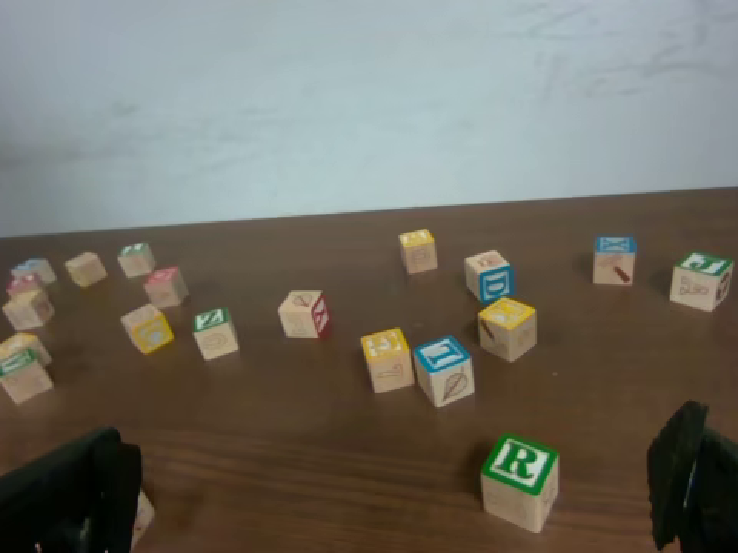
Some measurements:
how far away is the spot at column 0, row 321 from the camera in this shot 574mm, roughly.
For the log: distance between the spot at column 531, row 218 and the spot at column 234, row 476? Estimated: 406mm.
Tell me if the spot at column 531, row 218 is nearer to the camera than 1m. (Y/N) Y.
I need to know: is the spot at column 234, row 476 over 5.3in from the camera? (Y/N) Y.
